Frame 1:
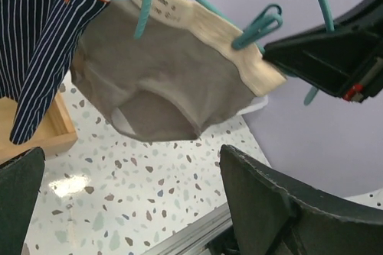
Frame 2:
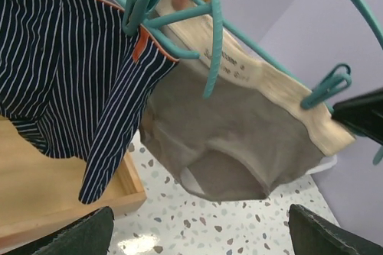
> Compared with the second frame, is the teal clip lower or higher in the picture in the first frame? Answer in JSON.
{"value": "higher"}
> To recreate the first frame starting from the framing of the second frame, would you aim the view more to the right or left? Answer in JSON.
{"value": "right"}
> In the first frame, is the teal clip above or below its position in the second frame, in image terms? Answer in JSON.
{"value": "above"}
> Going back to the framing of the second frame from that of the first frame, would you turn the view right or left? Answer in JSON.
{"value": "left"}
